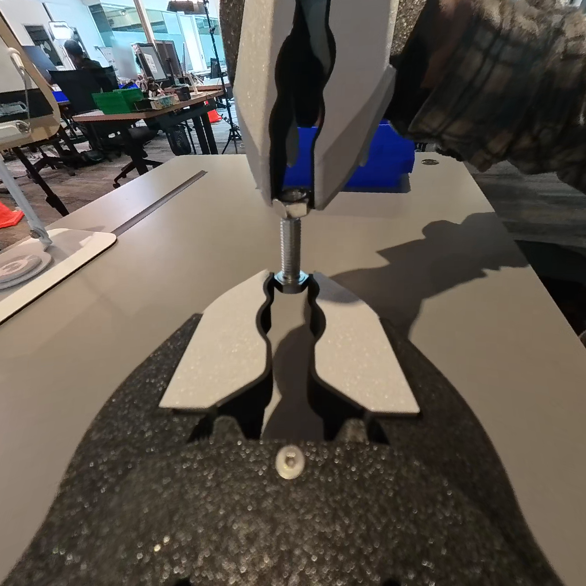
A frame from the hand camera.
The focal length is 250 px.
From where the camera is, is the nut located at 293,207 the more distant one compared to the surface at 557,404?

no

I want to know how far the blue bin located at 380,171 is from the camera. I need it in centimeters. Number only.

44.1

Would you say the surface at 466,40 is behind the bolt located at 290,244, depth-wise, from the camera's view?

yes

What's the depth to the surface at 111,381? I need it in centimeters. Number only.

21.5

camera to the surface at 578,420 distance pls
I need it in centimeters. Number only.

16.5

